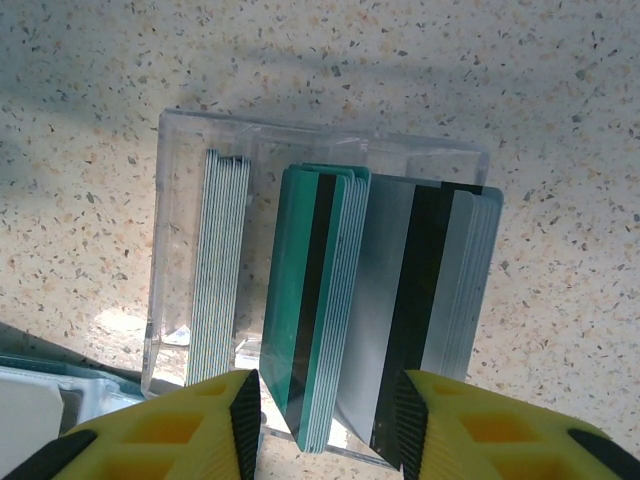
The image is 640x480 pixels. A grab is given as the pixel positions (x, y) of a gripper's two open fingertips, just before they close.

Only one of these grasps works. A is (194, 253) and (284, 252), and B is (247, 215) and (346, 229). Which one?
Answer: A

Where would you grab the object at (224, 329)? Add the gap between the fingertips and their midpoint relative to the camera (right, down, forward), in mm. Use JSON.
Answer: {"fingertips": [[191, 248], [288, 260]], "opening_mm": 38, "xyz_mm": [-32, 4, 151]}

